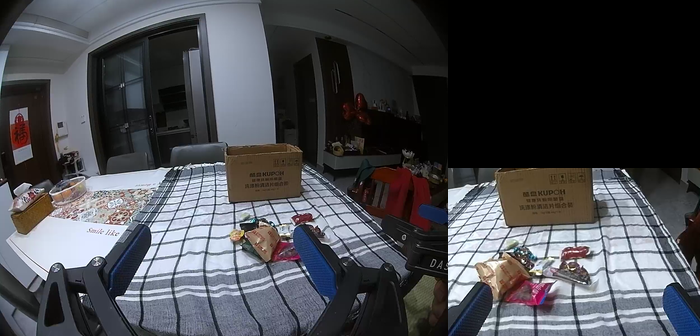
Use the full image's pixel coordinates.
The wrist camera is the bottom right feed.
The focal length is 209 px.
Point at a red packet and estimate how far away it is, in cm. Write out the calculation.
Position in the image: (575, 252)
Edge pixels: (561, 254), (590, 250)
Apparent span = sqrt((590 - 561)^2 + (254 - 250)^2) = 29 px
Actual span: about 5.7 cm
Distance from the camera = focal length * actual span / apparent span = 209 * 5.7 / 29 = 41.1 cm
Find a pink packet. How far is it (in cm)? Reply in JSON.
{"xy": [529, 292], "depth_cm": 30.9}
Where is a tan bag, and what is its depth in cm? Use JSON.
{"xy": [501, 273], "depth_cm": 31.1}
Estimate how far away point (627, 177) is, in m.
0.829
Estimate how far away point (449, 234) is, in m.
0.534
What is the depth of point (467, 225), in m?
0.575
